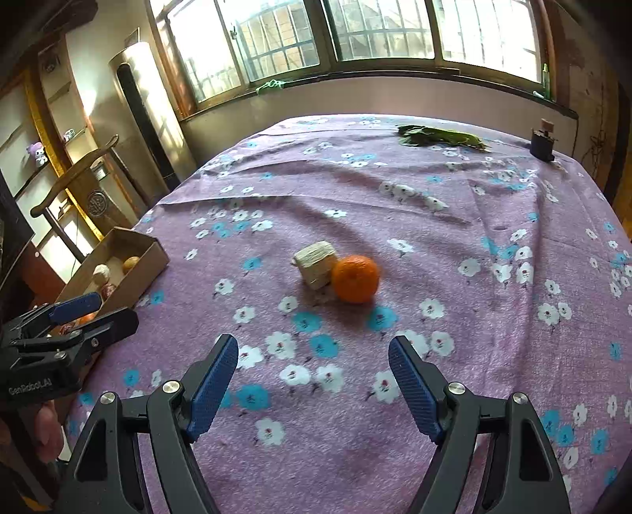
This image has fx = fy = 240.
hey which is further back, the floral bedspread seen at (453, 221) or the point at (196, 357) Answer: the floral bedspread seen at (453, 221)
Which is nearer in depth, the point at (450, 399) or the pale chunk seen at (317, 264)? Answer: the point at (450, 399)
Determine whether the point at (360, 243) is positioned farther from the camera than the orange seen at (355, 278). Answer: yes
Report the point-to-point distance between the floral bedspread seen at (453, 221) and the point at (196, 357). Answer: 28.4 cm
